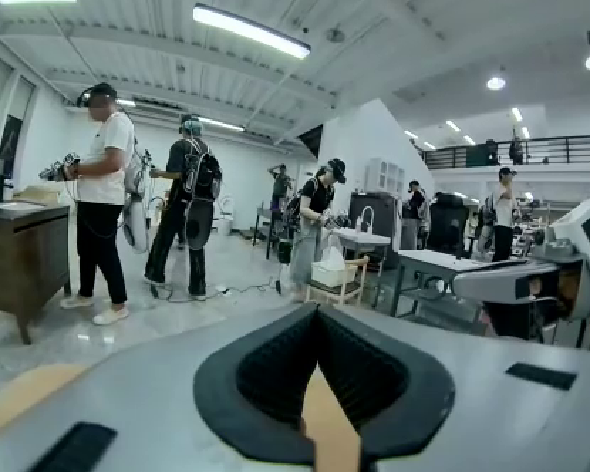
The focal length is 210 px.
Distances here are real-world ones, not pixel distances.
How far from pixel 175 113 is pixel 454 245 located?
19.040 feet

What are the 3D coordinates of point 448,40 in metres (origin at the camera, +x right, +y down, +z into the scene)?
(1.470, -1.836, 1.229)

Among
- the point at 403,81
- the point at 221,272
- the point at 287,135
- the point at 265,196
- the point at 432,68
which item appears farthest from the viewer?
the point at 265,196

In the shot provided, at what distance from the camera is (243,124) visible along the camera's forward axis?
4.407m

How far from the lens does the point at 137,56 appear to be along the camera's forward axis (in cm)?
218.0

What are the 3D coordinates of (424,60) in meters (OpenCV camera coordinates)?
(1.338, -1.791, 1.532)

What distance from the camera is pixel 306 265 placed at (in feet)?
6.959

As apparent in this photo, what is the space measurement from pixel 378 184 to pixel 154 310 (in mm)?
4048

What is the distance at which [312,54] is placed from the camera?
6.695 ft

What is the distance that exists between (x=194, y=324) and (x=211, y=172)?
1.286m

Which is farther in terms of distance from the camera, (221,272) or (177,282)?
(221,272)

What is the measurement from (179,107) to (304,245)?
4474 mm

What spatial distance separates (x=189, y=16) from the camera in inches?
58.84

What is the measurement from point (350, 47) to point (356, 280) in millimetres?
2503

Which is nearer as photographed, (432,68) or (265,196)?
(432,68)

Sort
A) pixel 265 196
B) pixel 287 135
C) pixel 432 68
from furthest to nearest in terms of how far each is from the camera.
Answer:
pixel 265 196 > pixel 287 135 > pixel 432 68

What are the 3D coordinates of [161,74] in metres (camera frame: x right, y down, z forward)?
(-2.397, -2.675, 2.765)

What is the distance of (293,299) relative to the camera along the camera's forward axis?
2334 mm

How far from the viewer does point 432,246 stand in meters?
2.355

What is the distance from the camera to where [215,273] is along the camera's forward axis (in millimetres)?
2748

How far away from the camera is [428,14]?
1.057 meters

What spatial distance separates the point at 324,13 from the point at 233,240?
176.41 inches

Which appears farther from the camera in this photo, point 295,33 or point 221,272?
point 221,272
